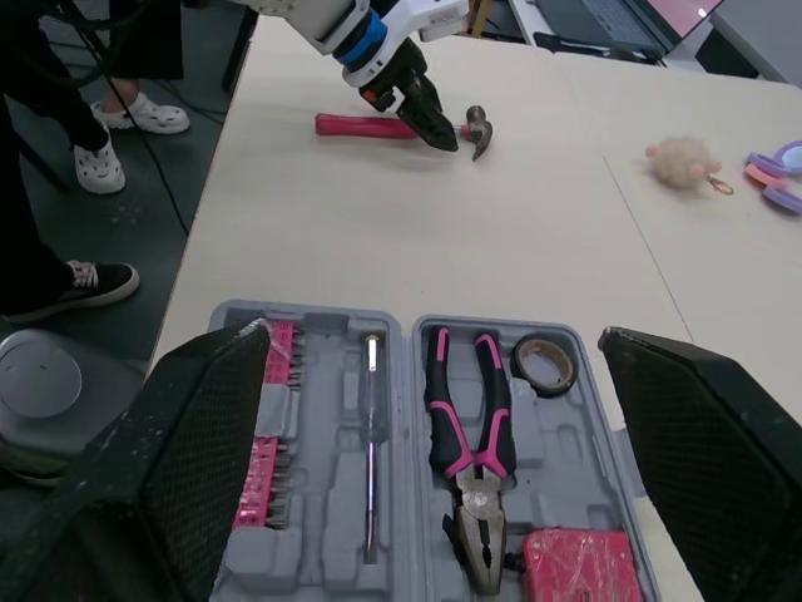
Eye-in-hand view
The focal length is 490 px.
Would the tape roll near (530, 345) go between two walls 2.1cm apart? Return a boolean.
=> False
